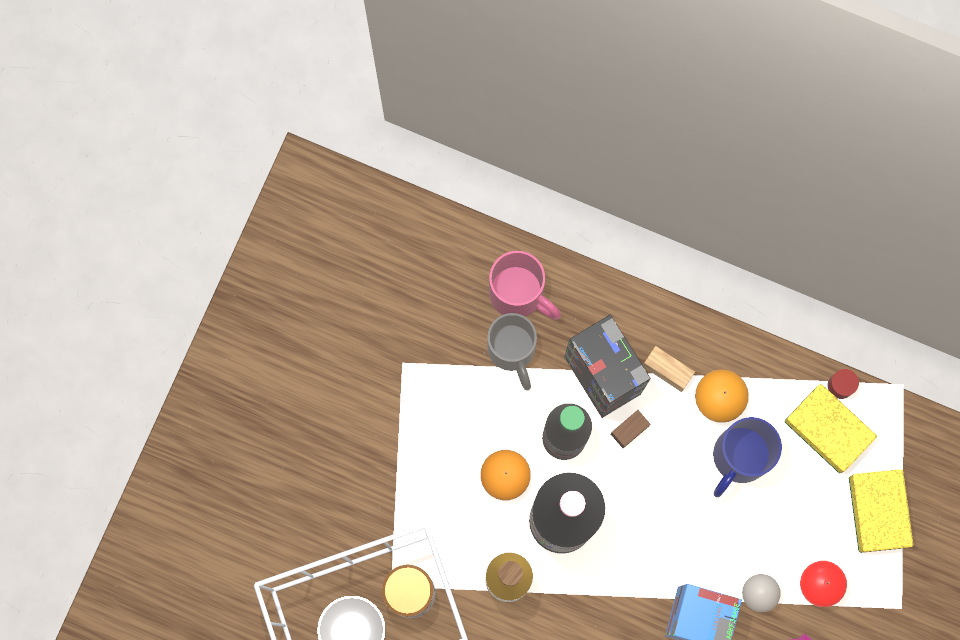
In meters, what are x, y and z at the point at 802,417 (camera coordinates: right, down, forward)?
(0.434, 0.131, 2.626)

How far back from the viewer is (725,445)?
264.9 cm

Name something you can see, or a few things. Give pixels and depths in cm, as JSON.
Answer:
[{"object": "ball", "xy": [761, 593], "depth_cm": 257.0}, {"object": "mug", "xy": [512, 344], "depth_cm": 267.2}]

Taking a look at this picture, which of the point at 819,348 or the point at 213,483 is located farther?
the point at 819,348

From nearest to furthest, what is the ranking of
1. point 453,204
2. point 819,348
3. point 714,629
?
1. point 714,629
2. point 453,204
3. point 819,348

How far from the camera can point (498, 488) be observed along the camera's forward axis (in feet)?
8.49

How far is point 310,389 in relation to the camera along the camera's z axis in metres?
2.67

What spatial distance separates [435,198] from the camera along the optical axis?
2.71m

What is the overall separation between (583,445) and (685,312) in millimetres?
272

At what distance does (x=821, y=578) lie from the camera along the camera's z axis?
2568 mm

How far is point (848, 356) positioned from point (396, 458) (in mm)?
1169

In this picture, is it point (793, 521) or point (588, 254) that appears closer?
point (793, 521)

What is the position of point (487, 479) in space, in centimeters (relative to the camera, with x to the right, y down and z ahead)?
(1.0, 21.2, 259.3)

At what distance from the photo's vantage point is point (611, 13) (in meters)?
2.53

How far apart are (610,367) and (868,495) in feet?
1.32

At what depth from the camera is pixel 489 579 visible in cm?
247.5

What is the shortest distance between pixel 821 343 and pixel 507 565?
4.235 feet

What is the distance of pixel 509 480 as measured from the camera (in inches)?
101.73
